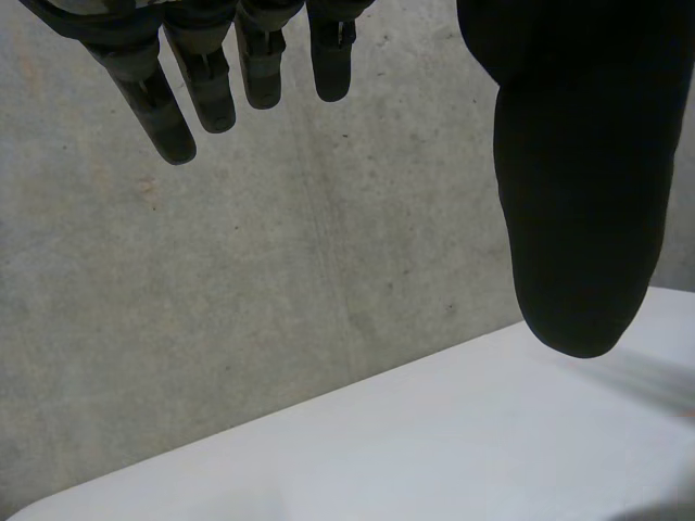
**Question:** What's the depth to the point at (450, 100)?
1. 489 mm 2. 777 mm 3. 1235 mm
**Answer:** 2

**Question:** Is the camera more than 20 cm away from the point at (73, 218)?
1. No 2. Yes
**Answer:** 2

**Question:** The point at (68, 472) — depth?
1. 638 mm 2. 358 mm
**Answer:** 1

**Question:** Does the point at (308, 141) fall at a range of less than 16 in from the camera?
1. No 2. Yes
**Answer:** 1

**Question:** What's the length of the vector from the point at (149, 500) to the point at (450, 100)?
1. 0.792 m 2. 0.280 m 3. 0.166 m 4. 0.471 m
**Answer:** 1

